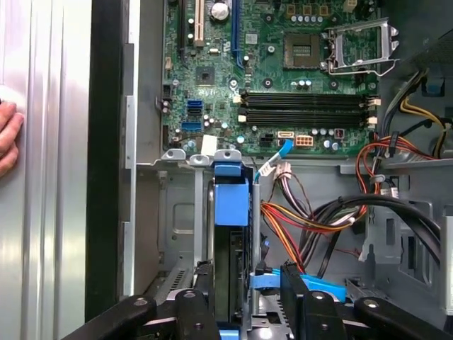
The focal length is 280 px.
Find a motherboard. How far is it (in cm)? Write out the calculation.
Position in the image: (250, 83)
Opposite edges: (163, 76), (377, 78)
Apparent size = sqrt((377 - 163)^2 + (78 - 76)^2) = 214 px
Actual size: about 24.6 cm
Distance = focal length * actual size / apparent size = 280 * 24.6 / 214 = 32.2 cm
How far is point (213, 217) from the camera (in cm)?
18.4
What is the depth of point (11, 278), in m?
0.336
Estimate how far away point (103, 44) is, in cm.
16.4
